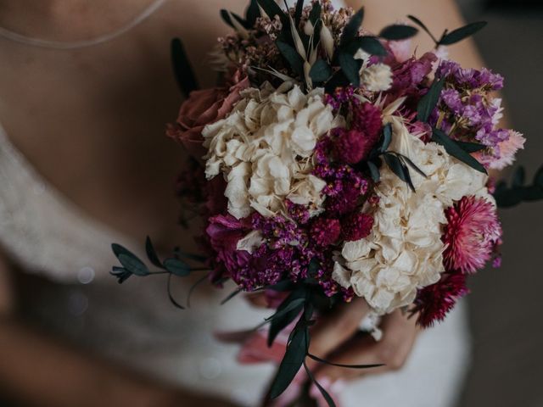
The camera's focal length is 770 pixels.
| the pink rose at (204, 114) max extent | 0.055 metres. |
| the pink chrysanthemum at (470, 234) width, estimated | 0.044 metres. |
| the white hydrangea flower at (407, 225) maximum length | 0.099 metres. |
